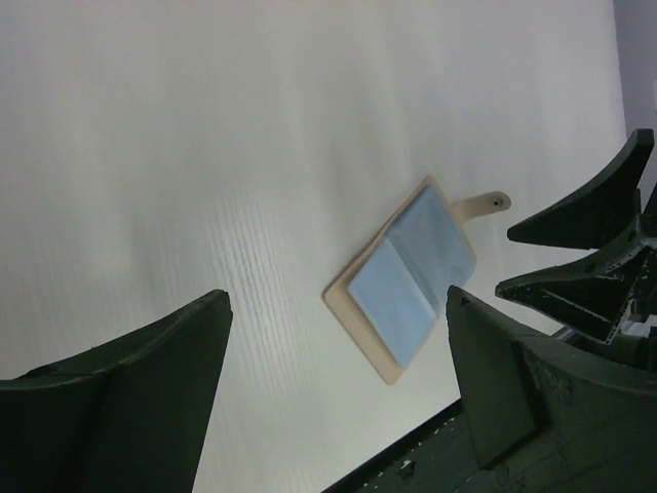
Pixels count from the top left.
Q1. distance from camera to the holder at (x=406, y=282)? No need to be exact.
A1. It's 335 millimetres away.

Q2. Which is farther away in this picture, the point at (x=114, y=117) or the point at (x=499, y=257)?
A2. It would be the point at (x=499, y=257).

Q3. What depth would a depth sensor at the camera report for the point at (x=437, y=107)? No need to be exact.
A3. The depth is 375 millimetres.

Q4. Which one's nearer, the point at (x=384, y=387) or the point at (x=25, y=146)?
A4. Going with the point at (x=25, y=146).

Q5. Tell me the distance between the camera and the point at (x=188, y=14). No need to be exact.
A5. 242 millimetres.

